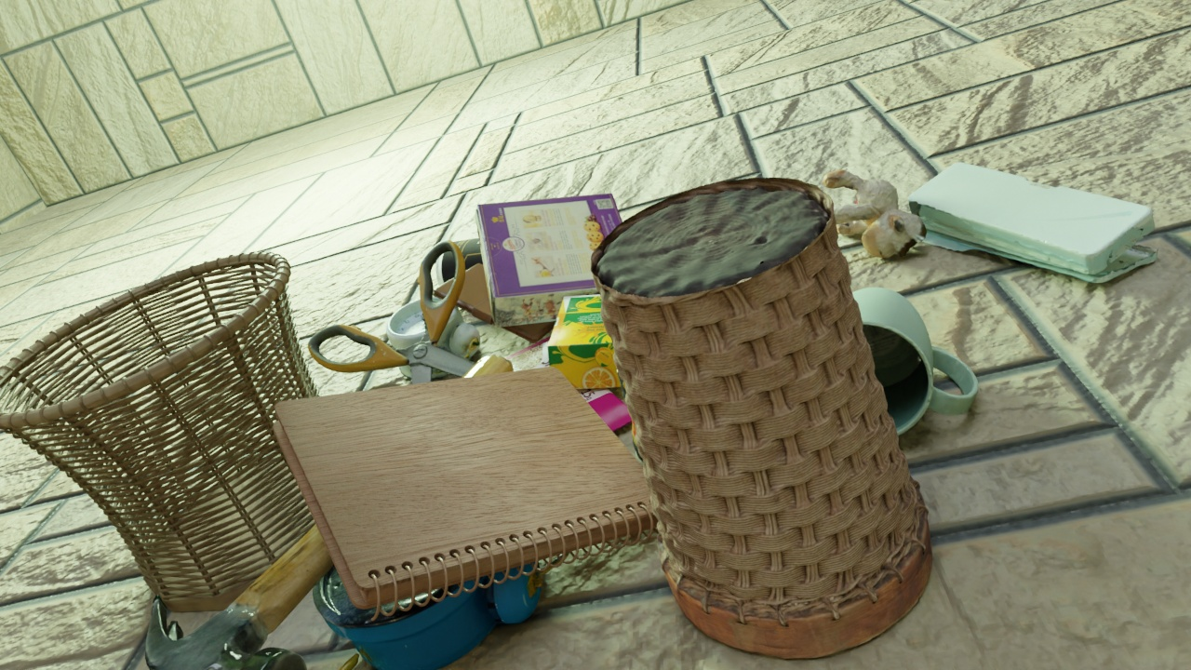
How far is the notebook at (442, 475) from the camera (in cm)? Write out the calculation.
Edge pixels: (308, 510), (624, 446)
Actual size ≈ 20.4 cm
Size in pixels = sqrt((624 - 308)^2 + (510 - 446)^2) = 322 px
Focal length ≈ 850 px
Depth = focal length * actual size / size in pixels = 850 * 20.4 / 322 = 53.9 cm
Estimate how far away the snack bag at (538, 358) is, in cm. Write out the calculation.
Edge pixels: (513, 352), (629, 427)
Actual size ≈ 11.9 cm
Size in pixels = sqrt((629 - 513)^2 + (427 - 352)^2) = 138 px
Depth = focal length * actual size / size in pixels = 850 * 11.9 / 138 = 73.3 cm
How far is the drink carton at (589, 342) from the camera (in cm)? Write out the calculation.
Edge pixels: (584, 295), (584, 389)
Actual size ≈ 8.2 cm
Size in pixels = 389 - 295 = 94 px
Depth = focal length * actual size / size in pixels = 850 * 8.2 / 94 = 74.1 cm
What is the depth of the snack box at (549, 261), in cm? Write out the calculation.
Edge pixels: (478, 221), (621, 221)
Actual size ≈ 14.3 cm
Size in pixels = 621 - 478 = 143 px
Depth = focal length * actual size / size in pixels = 850 * 14.3 / 143 = 85.0 cm
